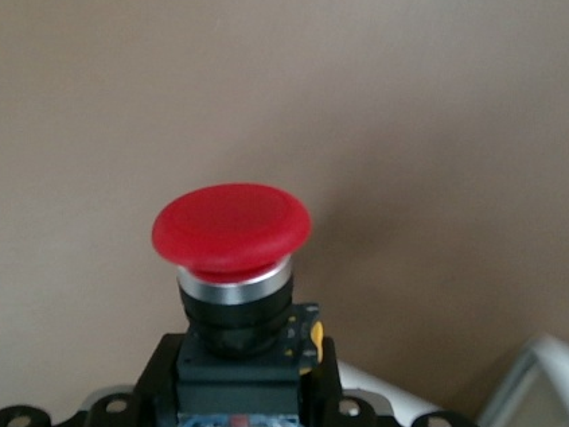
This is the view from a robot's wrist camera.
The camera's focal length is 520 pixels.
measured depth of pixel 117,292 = 452 mm.
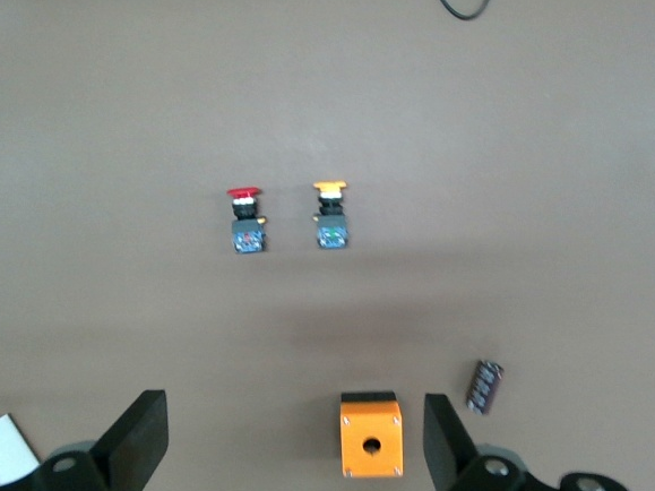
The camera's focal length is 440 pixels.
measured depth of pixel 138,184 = 554 mm.
